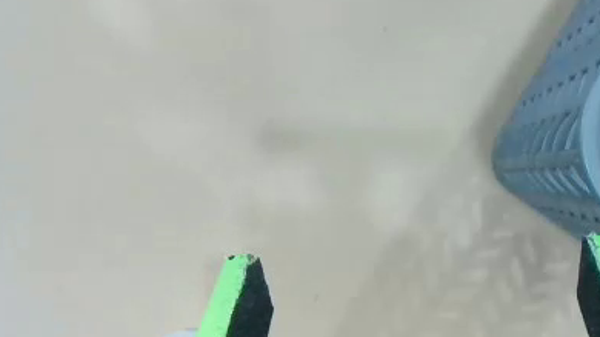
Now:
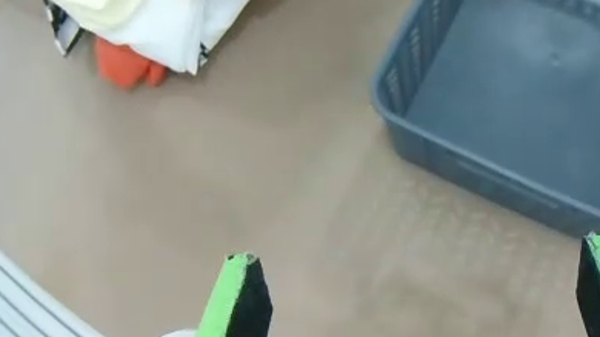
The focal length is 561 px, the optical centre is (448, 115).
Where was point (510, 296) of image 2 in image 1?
out of view
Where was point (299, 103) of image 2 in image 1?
[331, 50]
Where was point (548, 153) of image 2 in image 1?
out of view
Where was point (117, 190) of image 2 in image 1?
out of view
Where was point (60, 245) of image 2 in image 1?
out of view
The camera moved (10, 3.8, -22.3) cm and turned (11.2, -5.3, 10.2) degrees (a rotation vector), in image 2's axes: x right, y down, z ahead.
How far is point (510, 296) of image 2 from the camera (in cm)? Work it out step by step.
Match in image 1: out of view, so can't triangulate
Estimated depth ~ 43.6 cm
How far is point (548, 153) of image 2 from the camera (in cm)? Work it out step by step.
Match in image 1: out of view, so can't triangulate
Estimated depth ~ 47.5 cm
